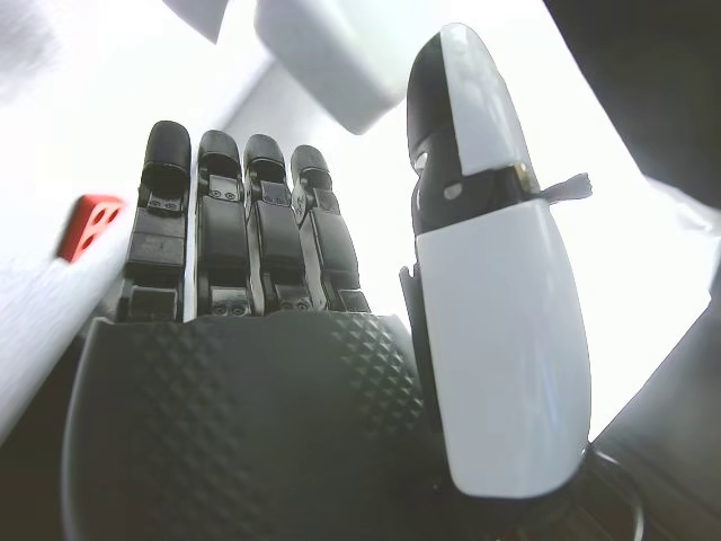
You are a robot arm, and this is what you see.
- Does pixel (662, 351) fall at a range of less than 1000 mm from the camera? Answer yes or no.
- Yes
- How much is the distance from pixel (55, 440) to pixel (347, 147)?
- 592 mm
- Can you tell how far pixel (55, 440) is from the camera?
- 534 mm
